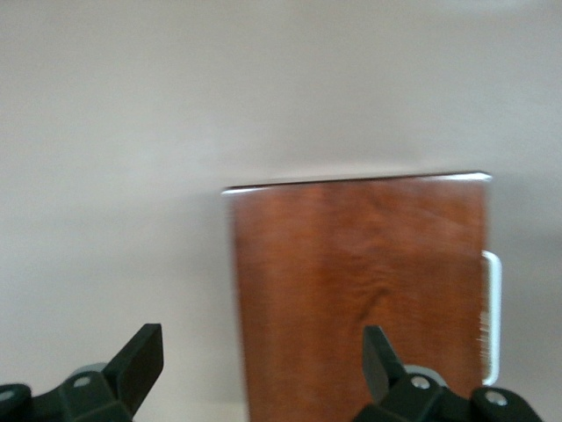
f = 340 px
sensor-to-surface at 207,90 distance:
56.3 cm
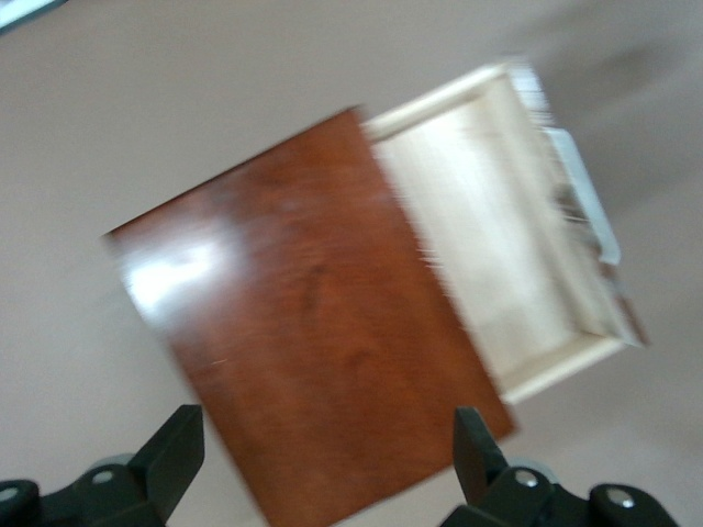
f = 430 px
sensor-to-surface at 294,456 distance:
39.6 cm
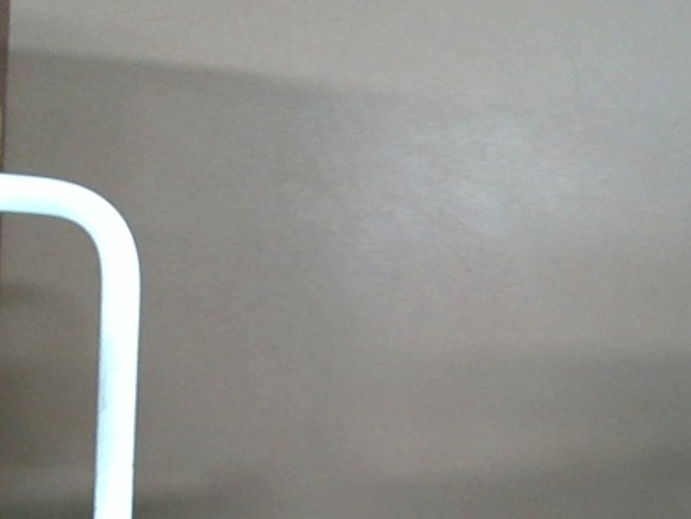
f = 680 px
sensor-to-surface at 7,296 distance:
26.8 cm
